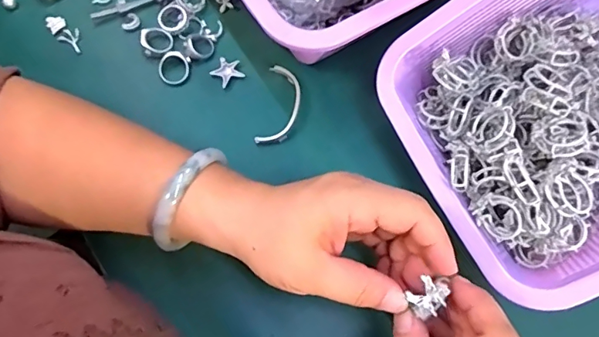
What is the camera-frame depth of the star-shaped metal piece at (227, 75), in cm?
37.2
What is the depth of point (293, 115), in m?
0.358
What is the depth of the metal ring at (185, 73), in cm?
36.8
